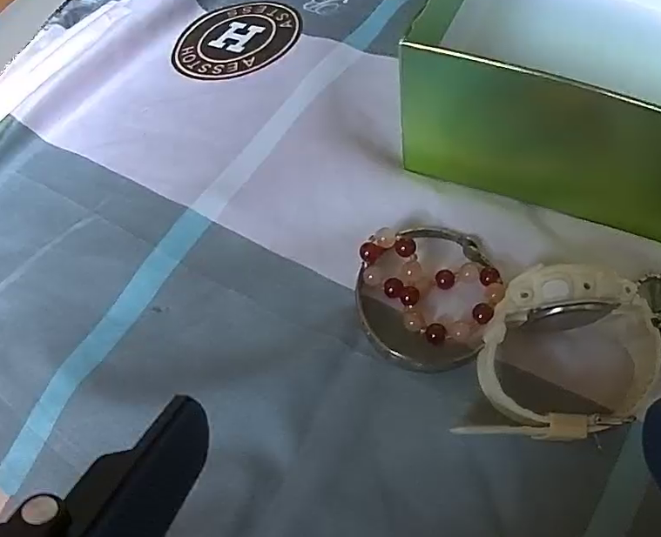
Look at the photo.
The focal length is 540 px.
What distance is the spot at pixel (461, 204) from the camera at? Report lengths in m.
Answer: 0.223 m or so.
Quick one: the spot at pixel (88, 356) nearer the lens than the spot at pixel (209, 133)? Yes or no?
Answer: yes
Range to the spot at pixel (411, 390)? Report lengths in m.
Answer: Estimated at 0.188 m.
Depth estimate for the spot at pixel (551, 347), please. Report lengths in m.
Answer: 0.186 m or so.
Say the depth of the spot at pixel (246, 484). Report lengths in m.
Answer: 0.179 m from the camera.
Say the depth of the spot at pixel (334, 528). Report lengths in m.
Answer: The depth is 0.167 m.
